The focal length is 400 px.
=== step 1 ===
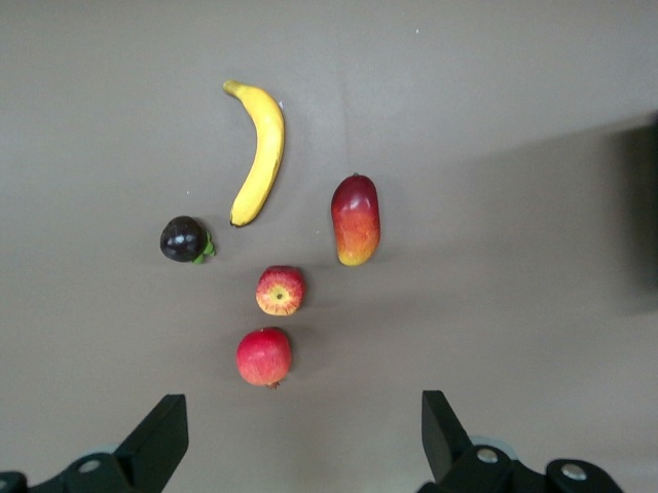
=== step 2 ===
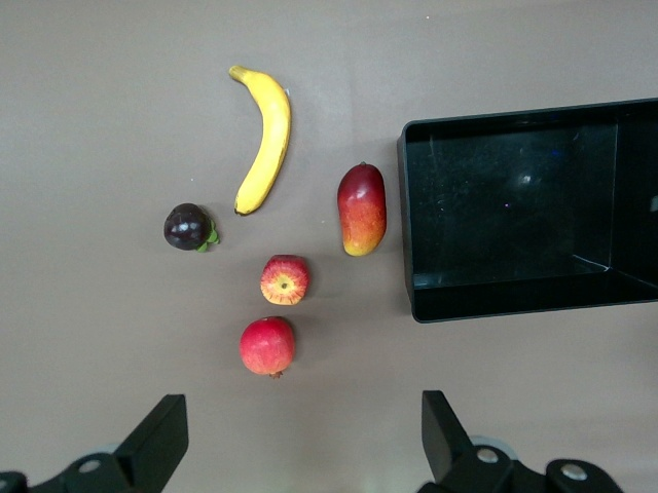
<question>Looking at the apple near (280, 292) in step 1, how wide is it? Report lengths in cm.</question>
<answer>6.5 cm</answer>
